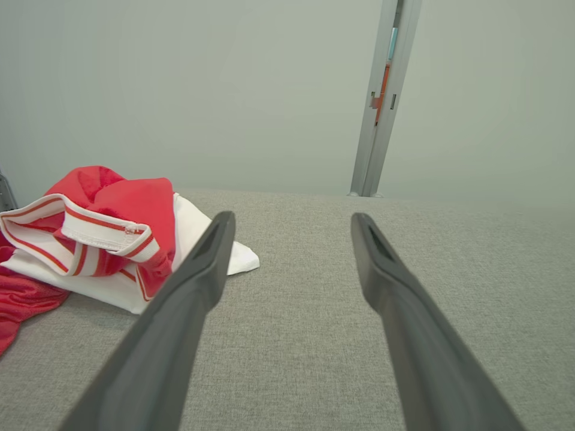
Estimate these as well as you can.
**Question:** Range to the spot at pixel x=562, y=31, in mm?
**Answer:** 605 millimetres

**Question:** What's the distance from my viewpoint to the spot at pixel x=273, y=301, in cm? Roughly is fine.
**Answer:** 27 centimetres

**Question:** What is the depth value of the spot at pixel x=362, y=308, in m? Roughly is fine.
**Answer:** 0.27 metres

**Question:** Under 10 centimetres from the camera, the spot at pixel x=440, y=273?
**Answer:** nope

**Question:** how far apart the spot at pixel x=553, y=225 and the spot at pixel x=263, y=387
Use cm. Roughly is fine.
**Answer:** 49 centimetres

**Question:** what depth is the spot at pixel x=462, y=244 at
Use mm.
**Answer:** 364 millimetres

